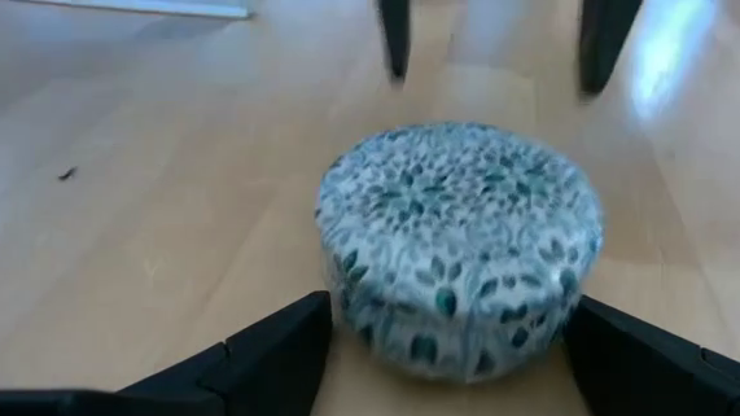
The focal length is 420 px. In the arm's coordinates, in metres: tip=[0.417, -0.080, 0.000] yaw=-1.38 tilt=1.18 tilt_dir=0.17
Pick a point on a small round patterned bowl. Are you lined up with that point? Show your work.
Small round patterned bowl: pixel (458, 246)
Where the gripper would land if it went straight down: (445, 310)
Gap right in the picture ≈ -0.002 m
Gap up in the picture ≈ -0.008 m, after correcting for the viewing angle (in raw pixels, the point is above the landing spot)
Picture right, in the arm's axes = (cos(yaw), sin(yaw)) = (cos(-1.38), sin(-1.38)) = (0.190, -0.982)
Picture up, in the arm's axes = (-sin(yaw), cos(yaw)) = (0.982, 0.190)
Move = gap right × picture right + gap up × picture up = -0.002 × (0.190, -0.982) + (-0.008) × (0.982, 0.190) = (-0.008, 0.000) m
New position = tip + move = (0.417, -0.080) + (-0.008, 0.000) = (0.409, -0.080) m
Distance to move = √((-0.008)² + 0.000²) = 0.008 m
Lined up (within 0.02 m)? 0.008 < 0.02, so yes
